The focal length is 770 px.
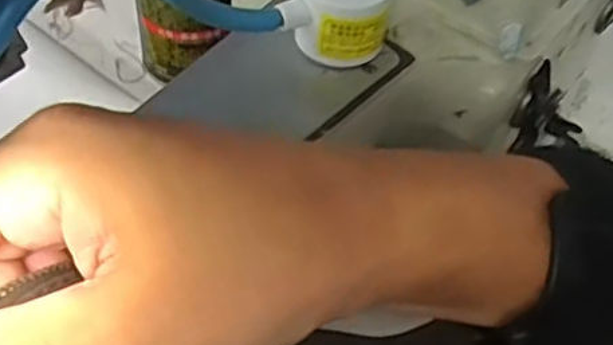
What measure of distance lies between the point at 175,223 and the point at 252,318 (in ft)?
0.095

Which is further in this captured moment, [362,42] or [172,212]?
[362,42]

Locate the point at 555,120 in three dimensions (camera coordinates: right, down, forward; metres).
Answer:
(0.130, -0.027, 0.397)

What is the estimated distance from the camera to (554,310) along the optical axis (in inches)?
8.22

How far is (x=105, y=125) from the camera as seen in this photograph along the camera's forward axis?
0.596 feet

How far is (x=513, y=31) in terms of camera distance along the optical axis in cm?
30.4

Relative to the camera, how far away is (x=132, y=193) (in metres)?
0.176

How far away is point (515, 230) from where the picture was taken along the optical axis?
197 millimetres

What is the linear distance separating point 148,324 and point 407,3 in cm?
19.9

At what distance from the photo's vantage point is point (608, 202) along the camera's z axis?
0.667ft

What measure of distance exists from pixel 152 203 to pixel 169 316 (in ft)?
0.084

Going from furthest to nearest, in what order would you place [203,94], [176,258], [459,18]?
[459,18], [203,94], [176,258]

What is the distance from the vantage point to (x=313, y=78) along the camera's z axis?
0.295m

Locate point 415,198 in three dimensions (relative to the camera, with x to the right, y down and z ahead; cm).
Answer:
(2.7, 0.6, 19.4)

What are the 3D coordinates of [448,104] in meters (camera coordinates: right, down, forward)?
(0.059, -0.028, 0.319)

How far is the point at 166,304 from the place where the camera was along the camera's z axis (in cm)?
17.6

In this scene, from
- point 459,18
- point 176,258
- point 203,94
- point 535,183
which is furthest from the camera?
point 459,18

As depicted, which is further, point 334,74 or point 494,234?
point 334,74

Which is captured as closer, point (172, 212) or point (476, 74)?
point (172, 212)

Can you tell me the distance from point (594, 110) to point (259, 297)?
15.55 inches

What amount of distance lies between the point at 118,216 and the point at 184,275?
0.020 meters

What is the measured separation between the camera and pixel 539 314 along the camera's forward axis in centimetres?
21.1

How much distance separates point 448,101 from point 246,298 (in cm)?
16.7
